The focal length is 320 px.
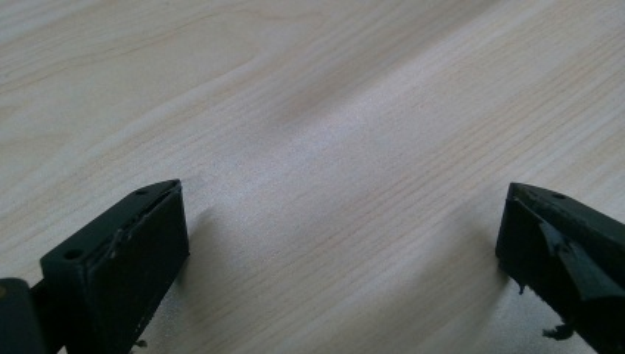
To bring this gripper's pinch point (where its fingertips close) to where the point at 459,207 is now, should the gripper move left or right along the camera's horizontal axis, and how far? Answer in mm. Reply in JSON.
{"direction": "right", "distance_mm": 39}

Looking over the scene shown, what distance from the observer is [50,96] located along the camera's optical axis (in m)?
0.121

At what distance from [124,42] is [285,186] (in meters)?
0.091

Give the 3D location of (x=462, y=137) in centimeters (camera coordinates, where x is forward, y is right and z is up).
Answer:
(11.4, 5.3, 1.4)

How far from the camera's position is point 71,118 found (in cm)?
11.8

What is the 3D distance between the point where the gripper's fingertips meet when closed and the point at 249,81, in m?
0.056

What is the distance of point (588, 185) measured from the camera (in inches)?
4.24

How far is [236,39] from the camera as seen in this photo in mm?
129

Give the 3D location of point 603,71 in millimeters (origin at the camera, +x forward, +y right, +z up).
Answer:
(123, 112, 41)

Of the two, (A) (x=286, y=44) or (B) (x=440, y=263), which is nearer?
(B) (x=440, y=263)

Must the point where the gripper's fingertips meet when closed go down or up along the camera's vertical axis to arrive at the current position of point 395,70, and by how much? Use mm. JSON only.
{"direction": "up", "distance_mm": 49}

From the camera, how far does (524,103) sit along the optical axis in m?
0.118

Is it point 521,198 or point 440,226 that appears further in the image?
point 440,226

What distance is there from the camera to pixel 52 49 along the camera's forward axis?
12.8 centimetres

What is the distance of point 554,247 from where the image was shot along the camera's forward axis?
0.068 m

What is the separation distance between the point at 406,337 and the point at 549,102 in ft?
0.327

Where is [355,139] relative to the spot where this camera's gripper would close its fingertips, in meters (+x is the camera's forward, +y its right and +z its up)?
(0.000, 0.006, 0.021)

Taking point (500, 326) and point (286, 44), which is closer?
point (500, 326)

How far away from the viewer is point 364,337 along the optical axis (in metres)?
0.093

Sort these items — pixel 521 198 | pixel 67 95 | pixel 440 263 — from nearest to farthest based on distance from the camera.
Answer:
pixel 521 198
pixel 440 263
pixel 67 95

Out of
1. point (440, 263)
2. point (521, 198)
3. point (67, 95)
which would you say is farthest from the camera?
point (67, 95)

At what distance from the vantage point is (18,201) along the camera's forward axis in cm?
10.7

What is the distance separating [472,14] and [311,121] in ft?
0.275

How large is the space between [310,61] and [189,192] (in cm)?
6.7

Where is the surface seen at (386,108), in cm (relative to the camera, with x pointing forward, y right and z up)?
(11.8, 2.7, 2.5)

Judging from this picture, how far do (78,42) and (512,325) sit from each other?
186mm

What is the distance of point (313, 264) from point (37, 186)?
0.322 feet
